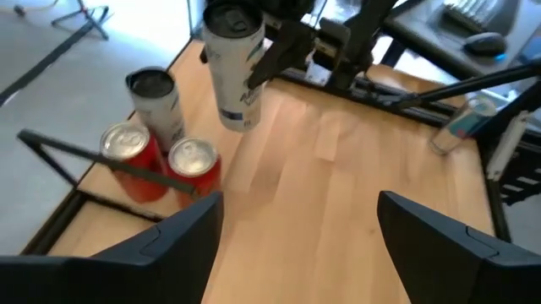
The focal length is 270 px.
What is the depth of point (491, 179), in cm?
59.1
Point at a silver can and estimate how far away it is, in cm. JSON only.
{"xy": [478, 110], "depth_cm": 50.6}
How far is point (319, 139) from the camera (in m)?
0.579
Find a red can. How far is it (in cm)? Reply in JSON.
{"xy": [128, 144], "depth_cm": 31.5}
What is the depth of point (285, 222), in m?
0.468
